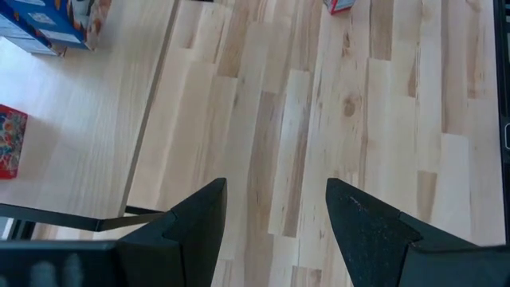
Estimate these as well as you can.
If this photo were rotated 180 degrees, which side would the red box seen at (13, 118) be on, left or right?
right

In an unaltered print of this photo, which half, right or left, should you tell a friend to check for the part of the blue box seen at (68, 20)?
left

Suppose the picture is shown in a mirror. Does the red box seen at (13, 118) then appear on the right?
yes

